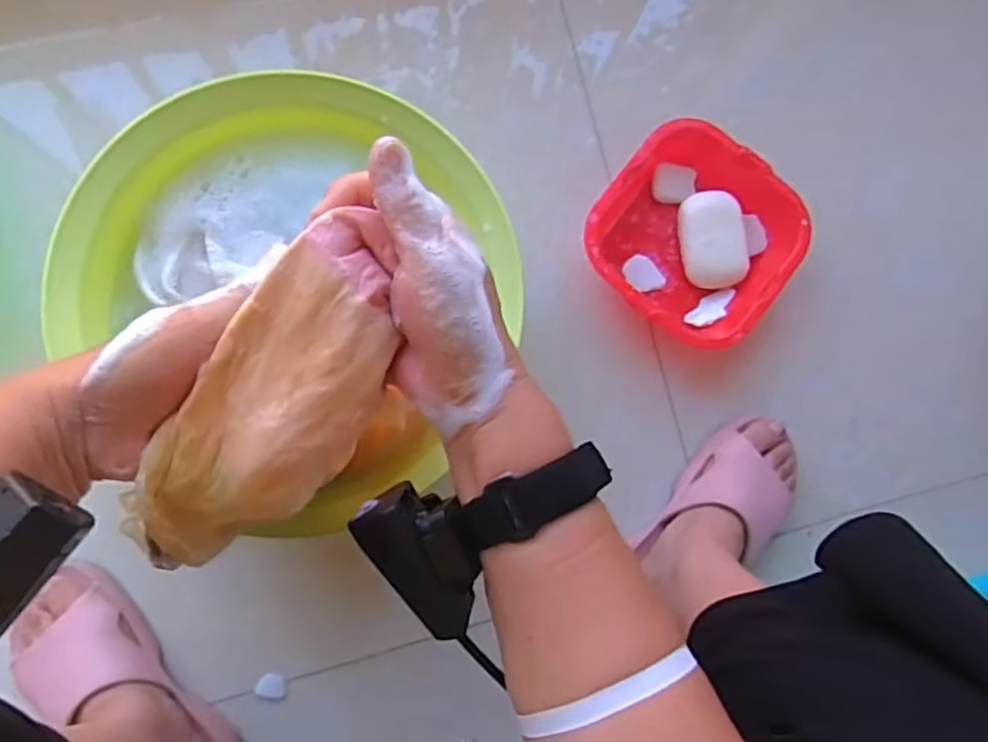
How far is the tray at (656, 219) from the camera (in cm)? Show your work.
Edge pixels: (616, 175), (779, 294)
Real size ≈ 19.9 cm
Size in the image = √((779 - 616)² + (294 - 175)²) = 202 px
Focal length ≈ 660 px
Distance from the camera = focal length × real size / size in the image = 660 × 19.9 / 202 = 65.0 cm
